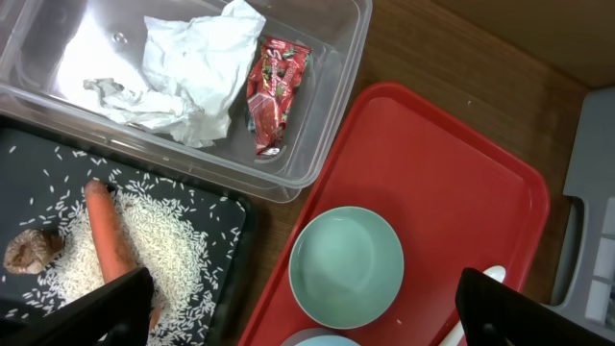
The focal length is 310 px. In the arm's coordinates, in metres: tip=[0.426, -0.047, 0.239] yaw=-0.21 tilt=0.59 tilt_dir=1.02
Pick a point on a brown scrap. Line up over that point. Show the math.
Brown scrap: pixel (27, 252)
Going straight down, the gripper lands at: (255, 225)
Offset right in the picture ≈ -0.194 m
Offset up in the picture ≈ -0.022 m
Picture right, in the arm's axes = (cos(yaw), sin(yaw)) = (cos(-0.21), sin(-0.21)) = (0.978, -0.208)
Picture up, in the arm's axes = (-sin(yaw), cos(yaw)) = (0.208, 0.978)
Move = offset right * picture right + offset up * picture up = -0.194 * (0.978, -0.208) + (-0.022) * (0.208, 0.978) = (-0.194, 0.019) m
Goal = tip + move = (0.426, -0.047) + (-0.194, 0.019) = (0.232, -0.028) m
Distance to move = sqrt((-0.194)^2 + 0.019^2) = 0.195 m
Already lined up (within 0.02 m)? 0.195 >= 0.02, so no
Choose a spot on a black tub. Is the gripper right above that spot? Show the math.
Black tub: pixel (231, 239)
Going straight down, the gripper lands at: (255, 225)
Offset right in the picture ≈ -0.024 m
Offset up in the picture ≈ -0.015 m
Picture right, in the arm's axes = (cos(yaw), sin(yaw)) = (cos(-0.21), sin(-0.21)) = (0.978, -0.208)
Picture up, in the arm's axes = (-sin(yaw), cos(yaw)) = (0.208, 0.978)
Move = offset right * picture right + offset up * picture up = -0.024 * (0.978, -0.208) + (-0.015) * (0.208, 0.978) = (-0.027, -0.010) m
Goal = tip + move = (0.426, -0.047) + (-0.027, -0.010) = (0.399, -0.057) m
Distance to move = sqrt((-0.027)^2 + (-0.010)^2) = 0.029 m
Lined up (within 0.02 m)? 0.029 >= 0.02, so no
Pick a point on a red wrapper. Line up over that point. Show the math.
Red wrapper: pixel (274, 91)
Going straight down, the gripper lands at: (255, 225)
Offset right in the picture ≈ 0.014 m
Offset up in the picture ≈ 0.139 m
Picture right, in the arm's axes = (cos(yaw), sin(yaw)) = (cos(-0.21), sin(-0.21)) = (0.978, -0.208)
Picture up, in the arm's axes = (-sin(yaw), cos(yaw)) = (0.208, 0.978)
Move = offset right * picture right + offset up * picture up = 0.014 * (0.978, -0.208) + 0.139 * (0.208, 0.978) = (0.043, 0.133) m
Goal = tip + move = (0.426, -0.047) + (0.043, 0.133) = (0.469, 0.086) m
Distance to move = sqrt(0.043^2 + 0.133^2) = 0.140 m
Already lined up (within 0.02 m)? 0.140 >= 0.02, so no
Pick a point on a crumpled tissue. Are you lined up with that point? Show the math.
Crumpled tissue: pixel (192, 66)
Going straight down, the gripper lands at: (255, 225)
Offset right in the picture ≈ -0.067 m
Offset up in the picture ≈ 0.154 m
Picture right, in the arm's axes = (cos(yaw), sin(yaw)) = (cos(-0.21), sin(-0.21)) = (0.978, -0.208)
Picture up, in the arm's axes = (-sin(yaw), cos(yaw)) = (0.208, 0.978)
Move = offset right * picture right + offset up * picture up = -0.067 * (0.978, -0.208) + 0.154 * (0.208, 0.978) = (-0.033, 0.165) m
Goal = tip + move = (0.426, -0.047) + (-0.033, 0.165) = (0.393, 0.118) m
Distance to move = sqrt((-0.033)^2 + 0.165^2) = 0.168 m
Lined up (within 0.02 m)? 0.168 >= 0.02, so no
